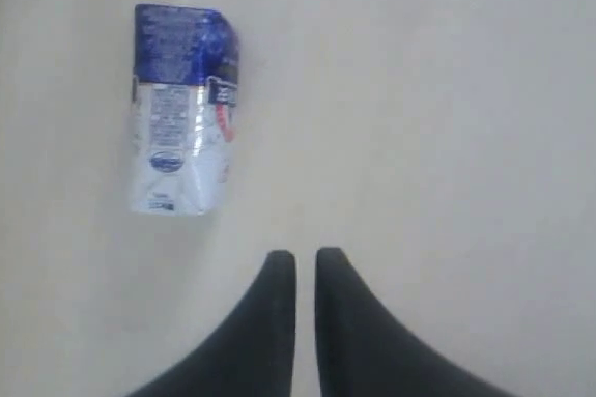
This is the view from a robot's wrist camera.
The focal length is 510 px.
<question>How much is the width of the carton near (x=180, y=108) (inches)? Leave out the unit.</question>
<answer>2.0</answer>
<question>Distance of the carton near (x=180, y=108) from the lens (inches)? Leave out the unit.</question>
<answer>9.8</answer>
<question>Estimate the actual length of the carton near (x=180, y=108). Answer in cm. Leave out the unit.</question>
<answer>9.9</answer>
